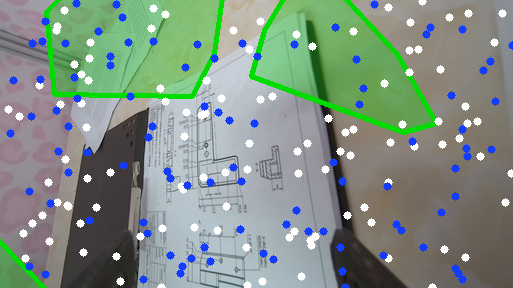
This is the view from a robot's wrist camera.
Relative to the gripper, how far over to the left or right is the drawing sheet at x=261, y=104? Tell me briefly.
My estimate is 2.6 cm right.
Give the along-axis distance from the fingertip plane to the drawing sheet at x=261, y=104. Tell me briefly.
The drawing sheet at x=261, y=104: 10.7 cm.
